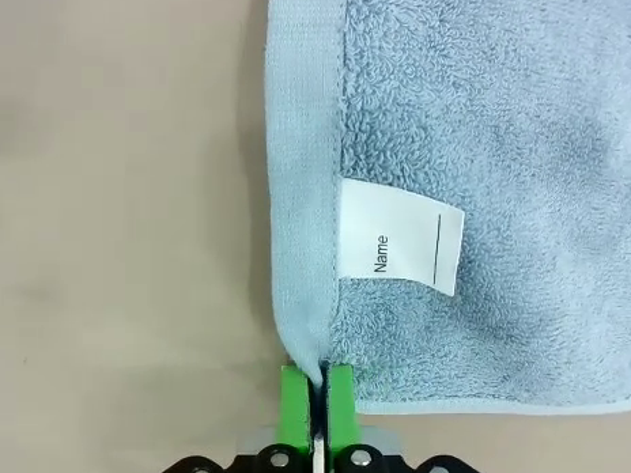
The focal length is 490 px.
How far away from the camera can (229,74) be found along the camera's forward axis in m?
0.120

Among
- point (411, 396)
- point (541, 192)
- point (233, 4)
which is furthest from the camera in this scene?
point (411, 396)

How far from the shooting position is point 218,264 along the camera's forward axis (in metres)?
0.139

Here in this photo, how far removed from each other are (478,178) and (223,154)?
2.76 inches

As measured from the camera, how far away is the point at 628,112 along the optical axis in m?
0.128

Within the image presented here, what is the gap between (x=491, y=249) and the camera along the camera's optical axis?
14.0 cm

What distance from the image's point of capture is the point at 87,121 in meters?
0.121

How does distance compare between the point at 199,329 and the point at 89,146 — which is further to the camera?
the point at 199,329

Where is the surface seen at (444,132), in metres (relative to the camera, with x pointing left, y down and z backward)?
(-0.034, -0.028, -0.128)

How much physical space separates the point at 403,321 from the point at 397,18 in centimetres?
8.7

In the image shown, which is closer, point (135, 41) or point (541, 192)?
point (135, 41)

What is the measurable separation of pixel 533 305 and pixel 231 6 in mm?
126

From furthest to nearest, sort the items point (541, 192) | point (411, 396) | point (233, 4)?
point (411, 396)
point (541, 192)
point (233, 4)

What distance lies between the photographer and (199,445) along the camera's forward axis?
0.163 m

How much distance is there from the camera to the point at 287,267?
136 mm

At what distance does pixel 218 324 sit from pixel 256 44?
0.081 meters

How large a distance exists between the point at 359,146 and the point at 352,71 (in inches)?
0.78

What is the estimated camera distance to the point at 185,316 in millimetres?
144

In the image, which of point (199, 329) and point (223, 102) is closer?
point (223, 102)

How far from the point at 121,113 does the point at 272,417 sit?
10.9cm

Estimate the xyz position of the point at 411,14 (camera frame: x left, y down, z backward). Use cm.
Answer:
(-2.5, -5.7, -11.7)

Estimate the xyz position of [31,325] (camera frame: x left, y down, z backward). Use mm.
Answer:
(93, 28, -142)

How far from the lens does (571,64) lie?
0.123 m
